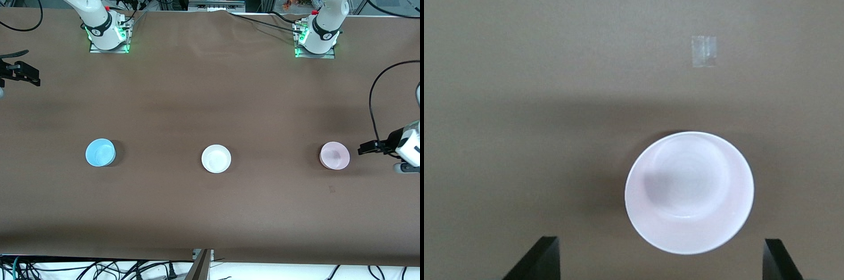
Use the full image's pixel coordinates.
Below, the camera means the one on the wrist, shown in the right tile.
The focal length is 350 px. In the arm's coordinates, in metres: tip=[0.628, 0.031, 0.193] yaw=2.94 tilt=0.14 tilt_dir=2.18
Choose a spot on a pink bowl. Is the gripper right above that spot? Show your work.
Pink bowl: pixel (690, 194)
Spot straight below the gripper: (655, 142)
Gap right in the picture ≈ 0.034 m
Gap up in the picture ≈ -0.058 m
Picture right, in the arm's axes = (cos(yaw), sin(yaw)) = (cos(2.94), sin(2.94)) = (-0.980, 0.200)
Picture up, in the arm's axes = (-sin(yaw), cos(yaw)) = (-0.200, -0.980)
Move = gap right × picture right + gap up × picture up = 0.034 × (-0.980, 0.200) + (-0.058) × (-0.200, -0.980) = (-0.022, 0.064) m
Goal = tip + move = (0.628, 0.031) + (-0.022, 0.064) = (0.606, 0.095) m
Length of the move = √((-0.022)² + 0.064²) = 0.068 m
Lined up (within 0.02 m)? 0.068 ≥ 0.02, so no
